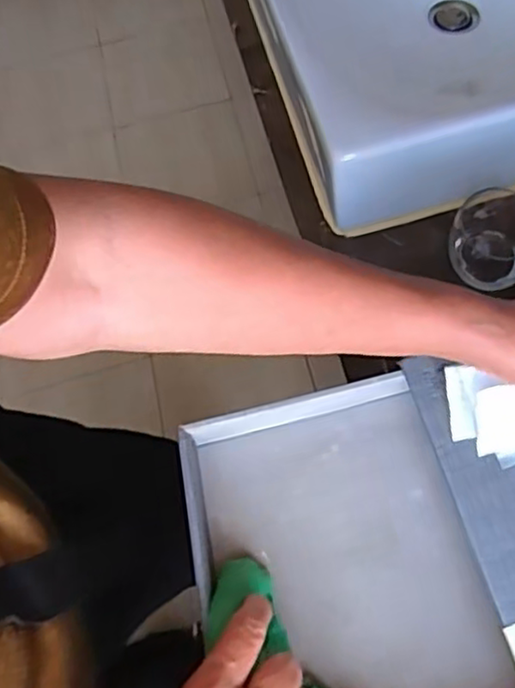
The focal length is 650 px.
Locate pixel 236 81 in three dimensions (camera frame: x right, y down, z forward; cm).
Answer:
(-5.6, -65.7, 155.0)

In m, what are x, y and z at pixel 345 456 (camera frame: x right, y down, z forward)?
(0.068, 0.079, 0.509)

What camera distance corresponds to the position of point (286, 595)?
489mm

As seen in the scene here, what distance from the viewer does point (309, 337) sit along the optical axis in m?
0.363

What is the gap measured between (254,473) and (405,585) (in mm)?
128

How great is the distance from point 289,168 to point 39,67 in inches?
48.23

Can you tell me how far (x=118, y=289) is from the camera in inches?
12.81

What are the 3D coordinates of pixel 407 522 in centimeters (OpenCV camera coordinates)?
(10.8, 12.1, 48.9)

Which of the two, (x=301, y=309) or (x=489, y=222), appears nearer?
(x=301, y=309)

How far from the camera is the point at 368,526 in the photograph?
1.617 feet

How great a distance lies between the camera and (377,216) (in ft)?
2.114

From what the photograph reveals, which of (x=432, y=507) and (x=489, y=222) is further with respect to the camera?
(x=489, y=222)

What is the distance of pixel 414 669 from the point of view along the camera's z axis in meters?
0.459

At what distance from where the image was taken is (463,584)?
467 mm

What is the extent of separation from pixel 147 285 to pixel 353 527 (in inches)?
10.20

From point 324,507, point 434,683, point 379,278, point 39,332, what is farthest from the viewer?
point 324,507

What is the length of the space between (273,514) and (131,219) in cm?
26.8

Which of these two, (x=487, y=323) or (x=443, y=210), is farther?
(x=443, y=210)

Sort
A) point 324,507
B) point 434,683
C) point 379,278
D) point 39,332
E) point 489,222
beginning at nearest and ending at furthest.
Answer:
point 39,332 < point 379,278 < point 434,683 < point 324,507 < point 489,222

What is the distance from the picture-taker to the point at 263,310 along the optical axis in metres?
0.343

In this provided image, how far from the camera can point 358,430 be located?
1.677 feet

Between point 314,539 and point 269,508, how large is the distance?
0.127 feet

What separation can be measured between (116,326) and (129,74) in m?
1.518
